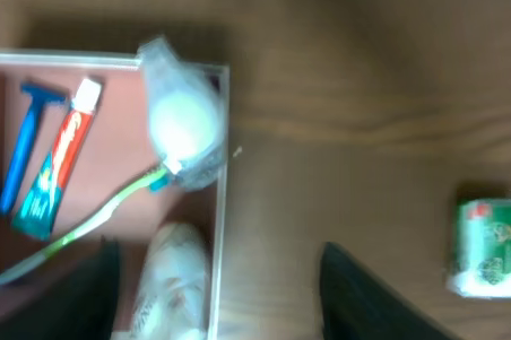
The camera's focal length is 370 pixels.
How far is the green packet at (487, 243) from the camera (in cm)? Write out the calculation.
Real size ≈ 9.0 cm
Edges: (487, 199), (487, 297)
Size in pixels = 297 - 199 = 98 px
Distance = focal length × real size / size in pixels = 370 × 9.0 / 98 = 34.0 cm
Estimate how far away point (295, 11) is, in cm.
33.9
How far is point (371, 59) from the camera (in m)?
0.345
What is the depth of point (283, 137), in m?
0.342
